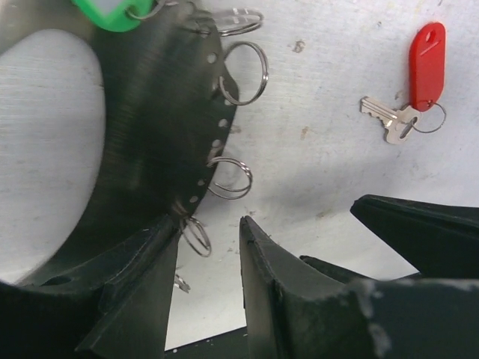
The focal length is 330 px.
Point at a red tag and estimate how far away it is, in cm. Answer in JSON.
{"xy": [429, 43], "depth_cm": 16.2}
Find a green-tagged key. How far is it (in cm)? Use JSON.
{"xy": [100, 14], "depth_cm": 9.5}
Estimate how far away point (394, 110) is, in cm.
18.1
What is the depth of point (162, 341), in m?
0.110
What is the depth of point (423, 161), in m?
0.223
